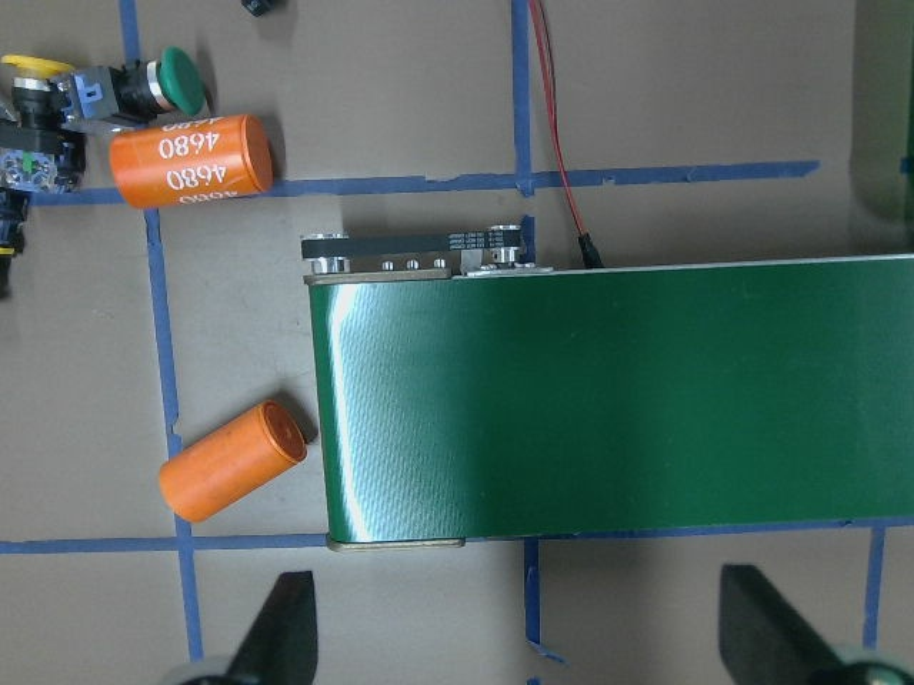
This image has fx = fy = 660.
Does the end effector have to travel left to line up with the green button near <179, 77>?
yes
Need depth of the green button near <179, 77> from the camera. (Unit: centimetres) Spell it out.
thirty-eight centimetres
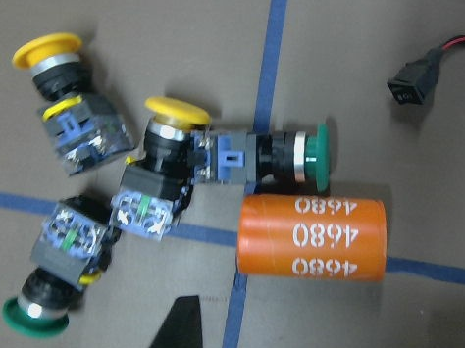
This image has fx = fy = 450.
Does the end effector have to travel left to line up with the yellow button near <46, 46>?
yes
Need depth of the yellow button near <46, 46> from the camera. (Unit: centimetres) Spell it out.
twenty-six centimetres
